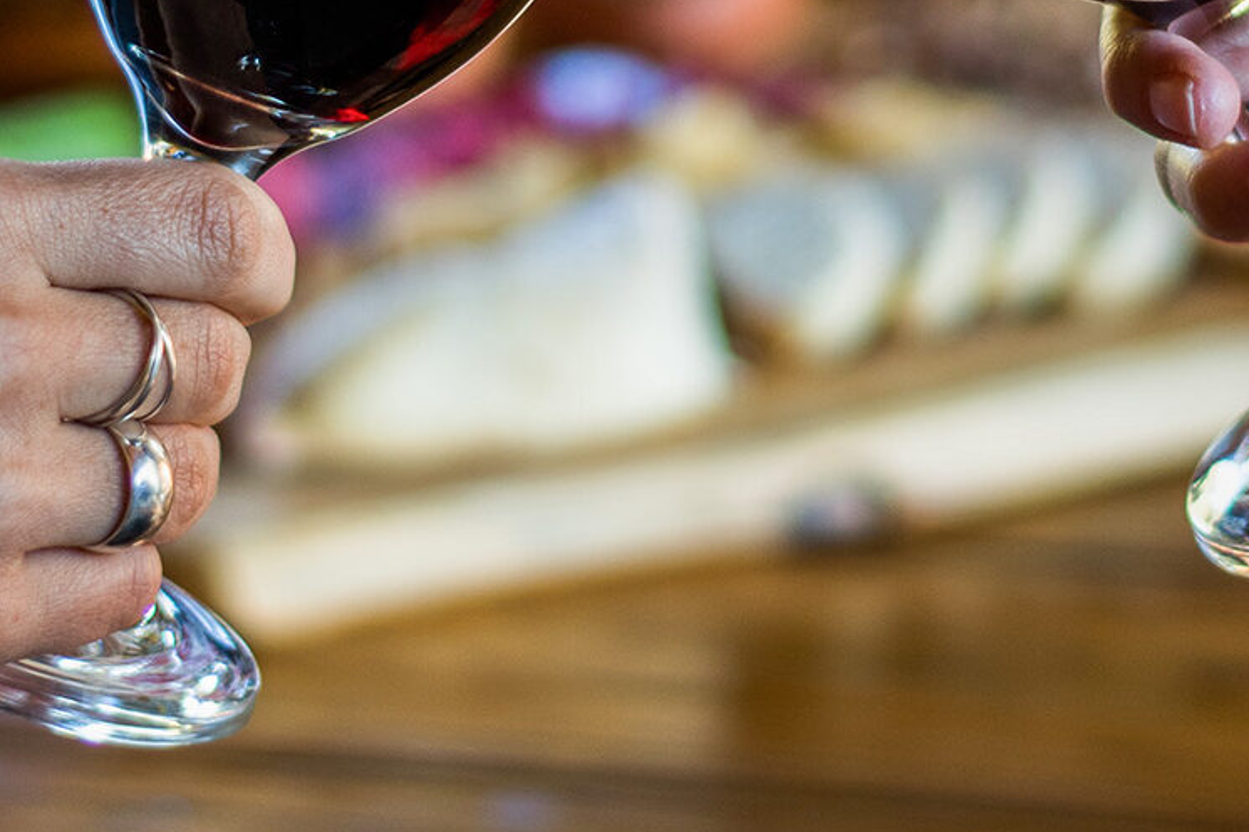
Input: Along the viewing direction, how far away is the wooden cutting board at (x=770, y=468), in mm? Just the number.
Output: 806
Input: checking depth order, the silver ring at (x=148, y=374) or point (x=493, y=457) nearer the camera?
Output: silver ring at (x=148, y=374)
Input: Camera distance of point (x=39, y=314), in mm? Just the number.
Output: 522
Input: What depth would a depth sensor at the camera report for point (x=837, y=296), in mm? Just the number.
Output: 863
Input: I need the actual distance from the silver ring at (x=148, y=374) to the wooden cutting board at (x=770, y=468), not the on-screen one. (Unit: mm) Just the number.
Output: 292
Input: what is distance of point (x=733, y=468) to the camera
(Unit: mm) Just the number.
Output: 800
Input: Based on this photo, what's the distance between point (x=733, y=468) and point (x=837, y=296), in mm? Just the number.
Output: 74
